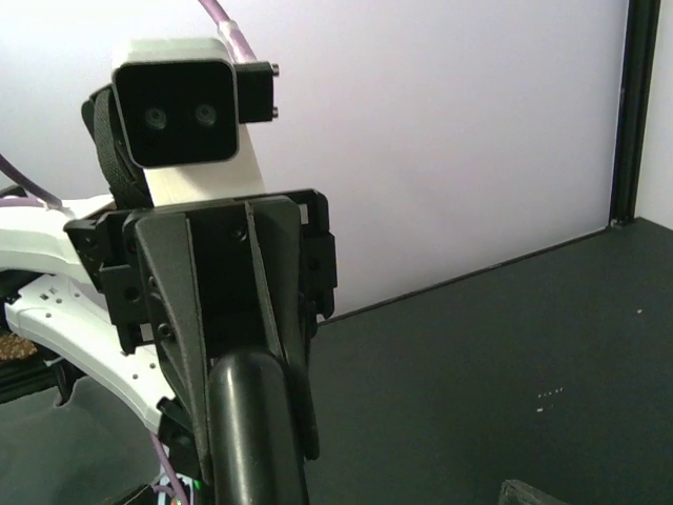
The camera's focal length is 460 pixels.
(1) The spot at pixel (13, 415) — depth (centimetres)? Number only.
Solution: 66.7
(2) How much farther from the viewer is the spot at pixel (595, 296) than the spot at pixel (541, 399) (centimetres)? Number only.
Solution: 13.3
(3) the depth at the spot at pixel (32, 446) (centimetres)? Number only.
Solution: 60.3
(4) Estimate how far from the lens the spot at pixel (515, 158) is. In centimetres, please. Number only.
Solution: 77.9
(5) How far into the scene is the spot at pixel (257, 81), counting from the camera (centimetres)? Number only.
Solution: 17.5
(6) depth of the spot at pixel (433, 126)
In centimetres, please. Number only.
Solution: 71.8
